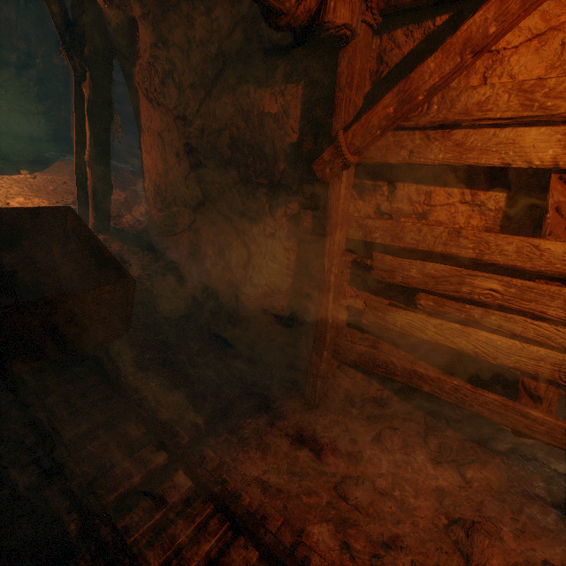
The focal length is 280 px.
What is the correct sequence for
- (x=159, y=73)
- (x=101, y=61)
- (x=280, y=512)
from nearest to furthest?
1. (x=280, y=512)
2. (x=159, y=73)
3. (x=101, y=61)

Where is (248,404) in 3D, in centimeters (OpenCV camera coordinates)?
(-42, 149, 346)

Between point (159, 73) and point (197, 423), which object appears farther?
point (159, 73)

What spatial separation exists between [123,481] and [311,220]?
2.93m

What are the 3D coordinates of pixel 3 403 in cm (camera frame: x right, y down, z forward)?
(-275, 119, 279)

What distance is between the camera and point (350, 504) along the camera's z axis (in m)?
2.51

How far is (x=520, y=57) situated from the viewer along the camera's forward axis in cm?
199

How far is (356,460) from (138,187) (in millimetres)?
8365

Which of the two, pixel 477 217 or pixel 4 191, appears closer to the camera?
pixel 477 217

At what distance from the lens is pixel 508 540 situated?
87.7 inches

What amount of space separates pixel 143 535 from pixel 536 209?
13.1ft

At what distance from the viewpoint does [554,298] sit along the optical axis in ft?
6.64

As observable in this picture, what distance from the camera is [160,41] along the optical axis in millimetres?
3576

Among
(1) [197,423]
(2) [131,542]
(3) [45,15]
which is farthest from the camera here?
(3) [45,15]

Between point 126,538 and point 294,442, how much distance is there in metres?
1.58

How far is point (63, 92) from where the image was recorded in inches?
316

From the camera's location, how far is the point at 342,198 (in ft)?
8.26

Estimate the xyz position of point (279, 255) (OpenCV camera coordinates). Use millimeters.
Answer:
(-49, -345, 3510)

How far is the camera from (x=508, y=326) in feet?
7.32

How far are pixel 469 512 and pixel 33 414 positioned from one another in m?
4.09

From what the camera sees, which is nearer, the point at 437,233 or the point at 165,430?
the point at 437,233

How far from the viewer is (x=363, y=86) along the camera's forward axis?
7.62ft

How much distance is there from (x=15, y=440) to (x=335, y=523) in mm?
2971
